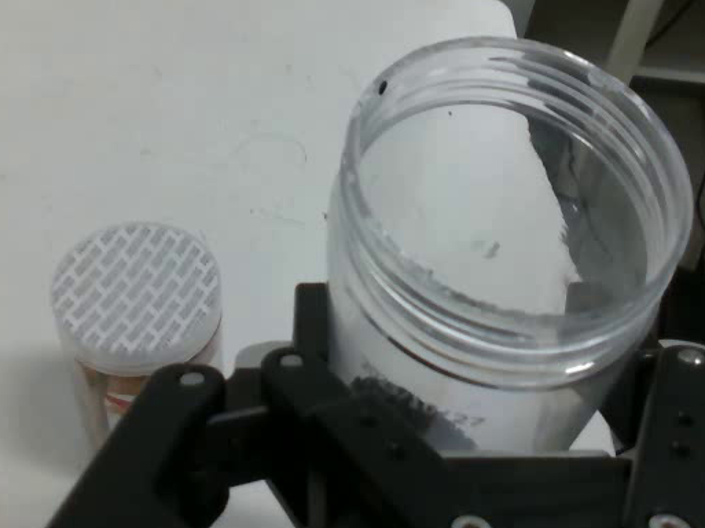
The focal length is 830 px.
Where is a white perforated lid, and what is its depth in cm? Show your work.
Position in the image: (136, 296)
Edge pixels: (52, 307), (219, 289)
Size in the image = √((219 - 52)² + (307 - 289)²) = 168 px
Real size ≈ 6.1 cm
Depth = focal length × real size / size in the image = 830 × 6.1 / 168 = 30.1 cm
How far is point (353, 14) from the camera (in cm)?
65.1
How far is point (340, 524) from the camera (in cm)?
10.4
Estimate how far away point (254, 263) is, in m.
0.479
